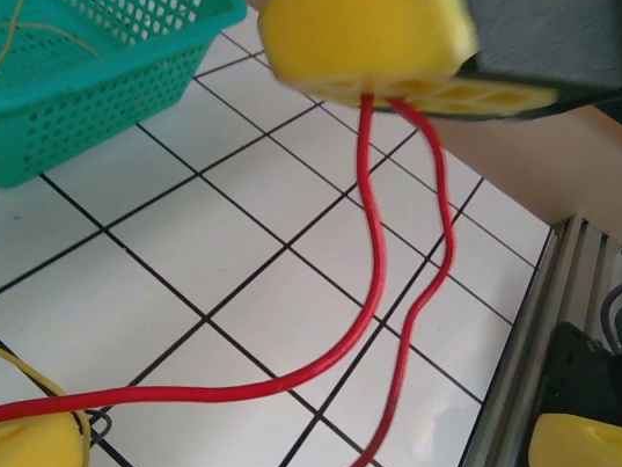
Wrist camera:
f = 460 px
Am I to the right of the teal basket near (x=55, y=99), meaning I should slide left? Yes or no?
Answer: yes
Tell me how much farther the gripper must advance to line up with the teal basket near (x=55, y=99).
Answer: 0.219 m
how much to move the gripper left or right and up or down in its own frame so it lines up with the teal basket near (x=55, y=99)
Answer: left by 0.149 m; up by 0.043 m
